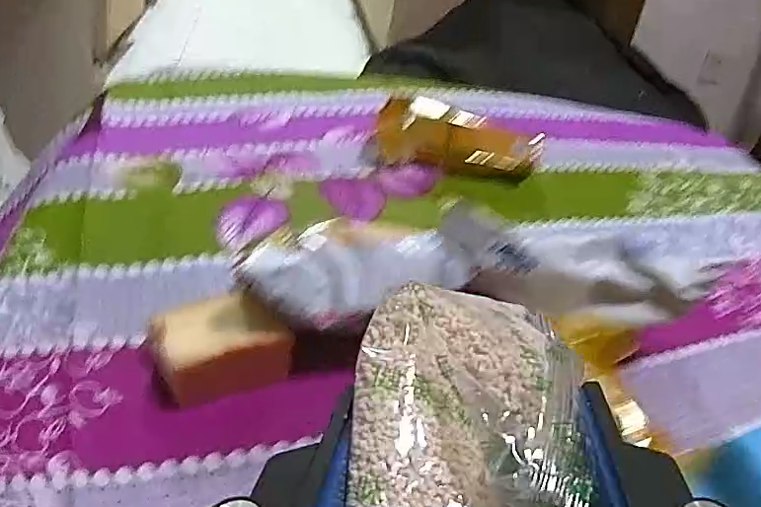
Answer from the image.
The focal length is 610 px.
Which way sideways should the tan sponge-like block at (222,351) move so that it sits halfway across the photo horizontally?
right

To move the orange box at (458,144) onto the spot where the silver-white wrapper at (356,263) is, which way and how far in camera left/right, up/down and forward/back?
left by 3.5 cm, down by 7.1 cm, back by 15.9 cm

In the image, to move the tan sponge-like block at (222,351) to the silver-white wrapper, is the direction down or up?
up

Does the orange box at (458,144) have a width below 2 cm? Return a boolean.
false

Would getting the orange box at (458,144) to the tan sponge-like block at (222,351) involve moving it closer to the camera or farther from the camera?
closer

